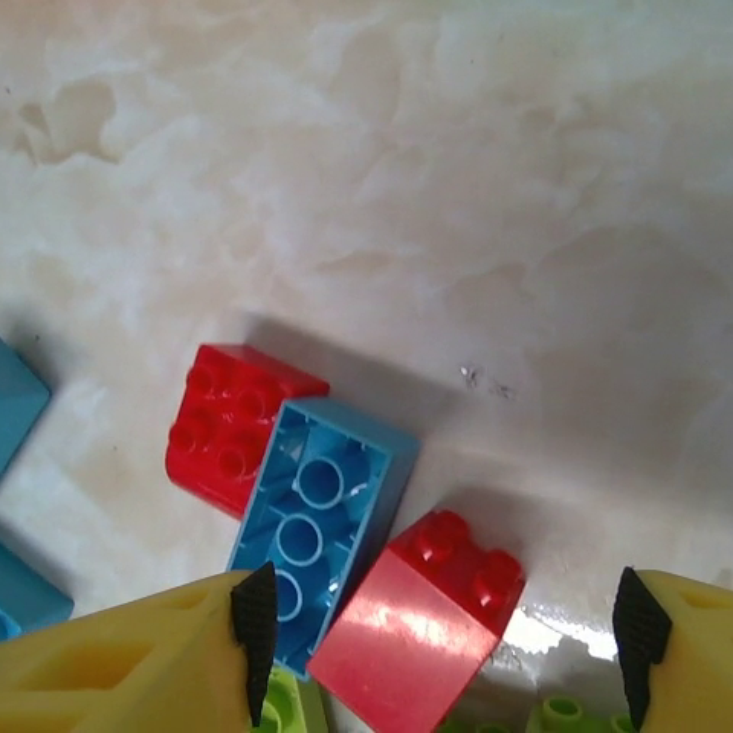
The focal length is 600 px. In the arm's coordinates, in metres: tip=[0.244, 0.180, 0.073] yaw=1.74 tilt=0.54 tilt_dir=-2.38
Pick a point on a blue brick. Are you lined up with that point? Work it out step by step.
Blue brick: at (336, 469)
Where the gripper would land: (522, 508)
Error right in the picture ≈ -0.042 m
Error up in the picture ≈ 0.012 m
Picture right, in the arm's axes = (cos(yaw), sin(yaw)) = (cos(1.74), sin(1.74)) = (-0.168, 0.986)
Picture up, in the arm's axes = (-sin(yaw), cos(yaw)) = (-0.986, -0.168)
Move = error right * picture right + error up * picture up = -0.042 * (-0.168, 0.986) + 0.012 * (-0.986, -0.168) = (-0.005, -0.043) m
Goal = tip + move = (0.244, 0.180) + (-0.005, -0.043) = (0.239, 0.137) m
Distance to move = sqrt((-0.005)^2 + (-0.043)^2) = 0.043 m
Lined up (within 0.02 m)? 0.043 >= 0.02, so no
